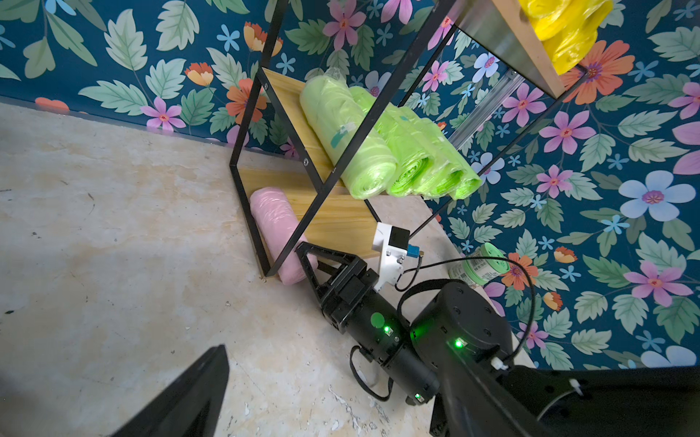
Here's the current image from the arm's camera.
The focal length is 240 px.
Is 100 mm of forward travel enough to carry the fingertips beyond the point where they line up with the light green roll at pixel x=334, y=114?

No

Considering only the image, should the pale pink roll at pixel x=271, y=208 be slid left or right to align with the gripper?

Right

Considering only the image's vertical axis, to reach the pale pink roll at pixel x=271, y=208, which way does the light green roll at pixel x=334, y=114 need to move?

Down

